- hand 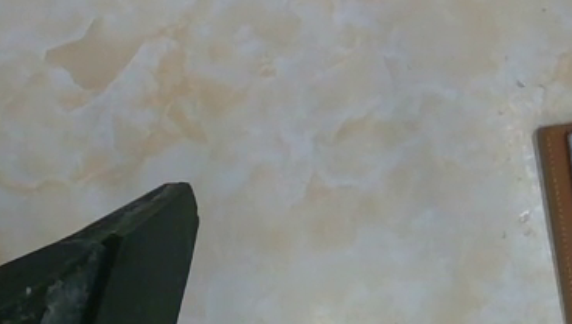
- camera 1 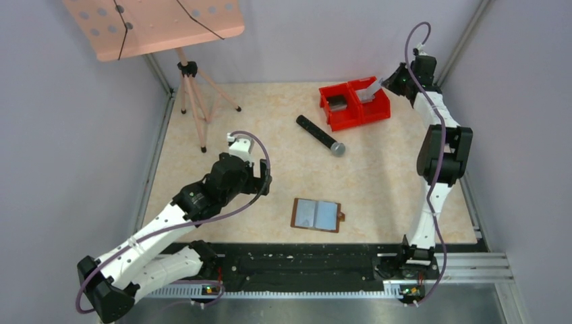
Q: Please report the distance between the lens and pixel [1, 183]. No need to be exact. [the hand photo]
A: Around 319mm.
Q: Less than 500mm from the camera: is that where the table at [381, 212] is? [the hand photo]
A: Yes.
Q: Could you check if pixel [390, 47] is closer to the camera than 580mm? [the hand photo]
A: Yes.
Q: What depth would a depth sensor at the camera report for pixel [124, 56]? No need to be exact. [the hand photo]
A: Around 321mm.
